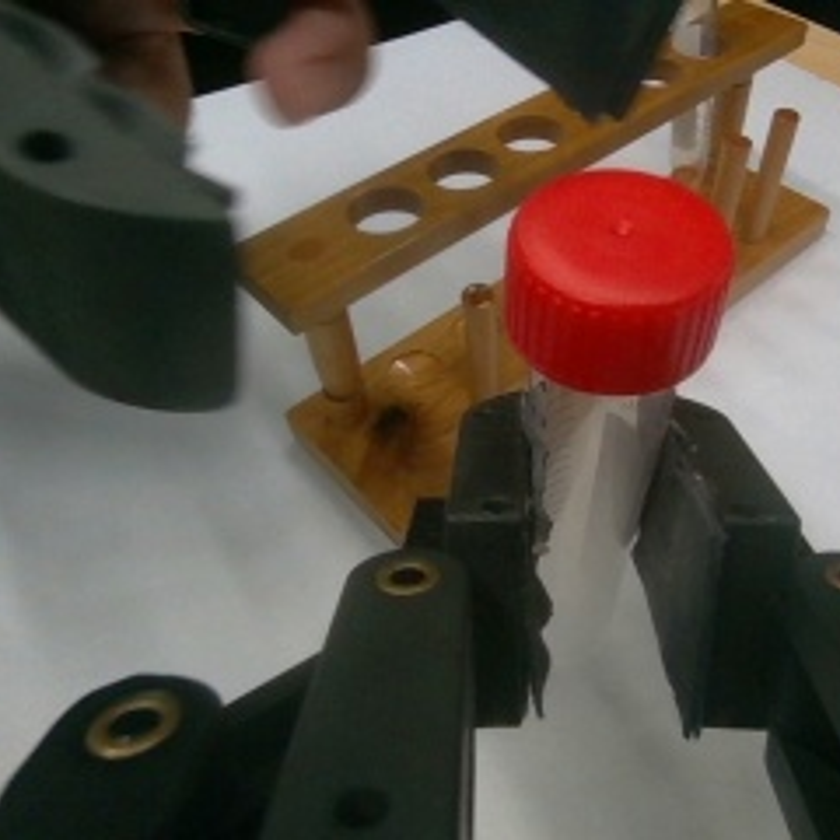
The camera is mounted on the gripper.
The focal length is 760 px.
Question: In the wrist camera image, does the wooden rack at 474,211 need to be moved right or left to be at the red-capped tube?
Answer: right

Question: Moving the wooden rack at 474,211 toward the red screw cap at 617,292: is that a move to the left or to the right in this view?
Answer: right

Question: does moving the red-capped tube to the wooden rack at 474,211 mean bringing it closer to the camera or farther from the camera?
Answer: farther

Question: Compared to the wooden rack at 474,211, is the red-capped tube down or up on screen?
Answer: down

